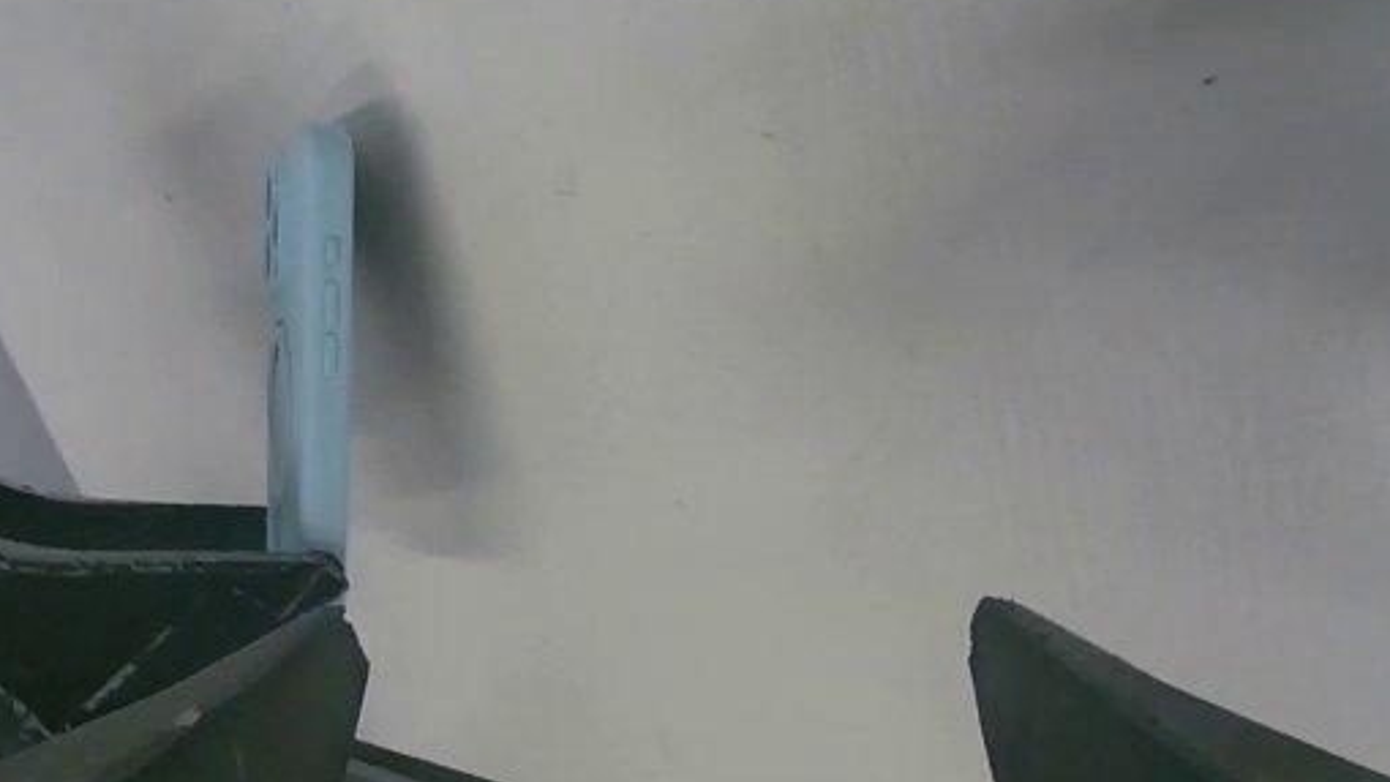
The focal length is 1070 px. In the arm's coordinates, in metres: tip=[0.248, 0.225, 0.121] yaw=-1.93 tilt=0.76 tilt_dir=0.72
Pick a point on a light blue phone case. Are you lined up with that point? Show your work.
Light blue phone case: at (312, 175)
Where the gripper would land, going straight down: (1003, 370)
Gap right in the picture ≈ -0.182 m
Gap up in the picture ≈ 0.018 m
Picture right, in the arm's axes = (cos(yaw), sin(yaw)) = (cos(-1.93), sin(-1.93)) = (-0.352, -0.936)
Picture up, in the arm's axes = (-sin(yaw), cos(yaw)) = (0.936, -0.352)
Move = gap right × picture right + gap up × picture up = -0.182 × (-0.352, -0.936) + 0.018 × (0.936, -0.352) = (0.081, 0.164) m
Goal = tip + move = (0.248, 0.225) + (0.081, 0.164) = (0.329, 0.389) m
Length of the move = √(0.081² + 0.164²) = 0.183 m
Lined up (within 0.02 m)? 0.183 ≥ 0.02, so no
